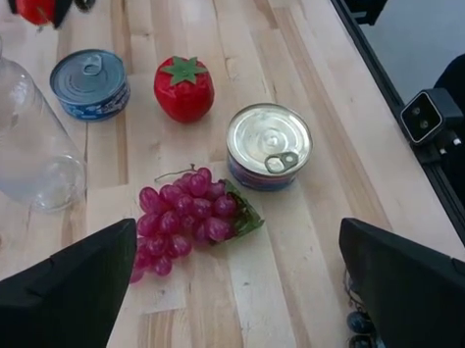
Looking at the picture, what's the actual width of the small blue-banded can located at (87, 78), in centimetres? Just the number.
7.8
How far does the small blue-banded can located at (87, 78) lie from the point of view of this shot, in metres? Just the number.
0.352
